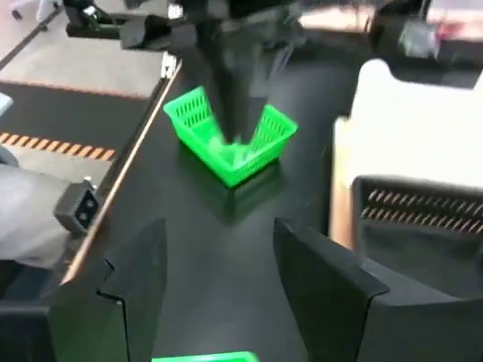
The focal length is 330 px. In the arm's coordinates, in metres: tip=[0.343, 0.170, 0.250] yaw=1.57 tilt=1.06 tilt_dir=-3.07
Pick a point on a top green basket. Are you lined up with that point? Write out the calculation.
Top green basket: at (192, 109)
Spot straight below the gripper: below the image
Gap right in the image ≈ -0.047 m
Gap up in the image ≈ 0.354 m
Image right, in the arm's axes = (cos(yaw), sin(yaw)) = (cos(1.57), sin(1.57)) = (0.001, 1.000)
Image up, in the arm's axes = (-sin(yaw), cos(yaw)) = (-1.000, 0.001)
Move = gap right × image right + gap up × image up = -0.047 × (0.001, 1.000) + 0.354 × (-1.000, 0.001) = (-0.354, -0.047) m
New position = tip + move = (0.343, 0.170) + (-0.354, -0.047) = (-0.011, 0.123) m
Length of the move = √((-0.354)² + (-0.047)²) = 0.357 m
Lined up (within 0.02 m)? 0.357 ≥ 0.02, so no
